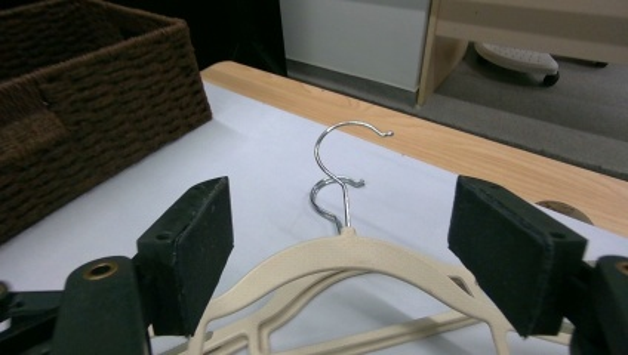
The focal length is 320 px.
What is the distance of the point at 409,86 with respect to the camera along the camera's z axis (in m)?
1.441

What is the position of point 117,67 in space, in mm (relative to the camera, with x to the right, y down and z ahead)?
(-183, -103, 298)

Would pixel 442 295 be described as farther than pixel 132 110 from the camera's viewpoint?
No

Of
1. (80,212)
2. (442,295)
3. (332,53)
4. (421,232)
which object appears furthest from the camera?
(332,53)

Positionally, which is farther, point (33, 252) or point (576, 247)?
point (33, 252)

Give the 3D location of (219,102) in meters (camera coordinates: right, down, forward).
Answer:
(-0.128, -0.102, 0.441)

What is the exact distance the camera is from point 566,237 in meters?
0.068

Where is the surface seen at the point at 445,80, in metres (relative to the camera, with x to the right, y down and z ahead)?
(0.663, -0.488, 1.617)

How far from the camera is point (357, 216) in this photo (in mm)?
278

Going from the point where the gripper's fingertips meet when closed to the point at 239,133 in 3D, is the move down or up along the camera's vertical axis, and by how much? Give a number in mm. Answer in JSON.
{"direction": "up", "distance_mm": 58}

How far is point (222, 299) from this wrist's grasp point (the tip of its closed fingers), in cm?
8.7

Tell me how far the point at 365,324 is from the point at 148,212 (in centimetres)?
21.9

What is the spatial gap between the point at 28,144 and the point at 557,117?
5.435 feet

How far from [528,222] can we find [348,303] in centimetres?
17.1

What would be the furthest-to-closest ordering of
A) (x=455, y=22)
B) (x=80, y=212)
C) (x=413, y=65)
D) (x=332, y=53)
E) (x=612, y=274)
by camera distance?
1. (x=332, y=53)
2. (x=413, y=65)
3. (x=455, y=22)
4. (x=80, y=212)
5. (x=612, y=274)

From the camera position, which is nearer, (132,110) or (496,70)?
(132,110)

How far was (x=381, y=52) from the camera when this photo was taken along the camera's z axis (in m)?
1.411

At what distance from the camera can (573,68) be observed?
159.2cm

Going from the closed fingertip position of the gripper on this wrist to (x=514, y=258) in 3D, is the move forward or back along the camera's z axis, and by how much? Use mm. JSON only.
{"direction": "back", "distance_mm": 35}

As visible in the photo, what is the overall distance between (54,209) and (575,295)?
38.6cm

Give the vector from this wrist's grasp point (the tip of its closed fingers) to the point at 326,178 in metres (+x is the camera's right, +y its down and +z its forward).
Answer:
(0.004, -0.005, 0.205)

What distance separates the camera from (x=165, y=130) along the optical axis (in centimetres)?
36.3

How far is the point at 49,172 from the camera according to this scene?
0.290 m

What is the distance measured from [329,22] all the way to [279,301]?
58.08 inches

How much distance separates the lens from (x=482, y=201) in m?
0.089

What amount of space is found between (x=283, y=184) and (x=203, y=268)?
0.236 metres

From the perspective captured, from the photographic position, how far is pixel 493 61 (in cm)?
156.8
